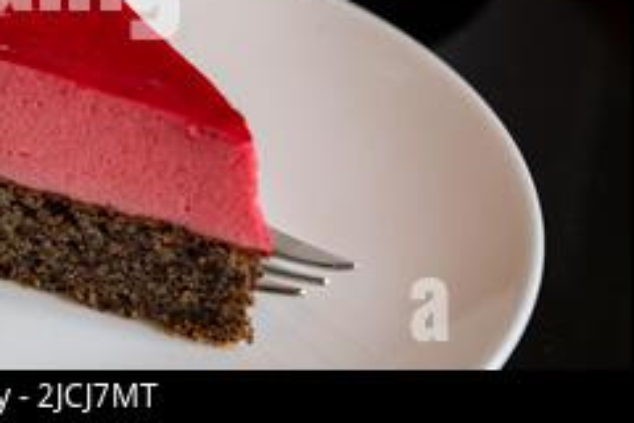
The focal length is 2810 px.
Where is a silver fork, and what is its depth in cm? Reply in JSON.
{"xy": [291, 273], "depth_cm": 53.9}
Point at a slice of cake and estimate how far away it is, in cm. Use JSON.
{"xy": [6, 115], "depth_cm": 55.1}
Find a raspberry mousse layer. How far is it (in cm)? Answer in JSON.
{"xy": [11, 91], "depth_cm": 54.8}
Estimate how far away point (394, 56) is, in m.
0.583
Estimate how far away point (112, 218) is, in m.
0.554
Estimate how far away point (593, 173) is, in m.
0.603
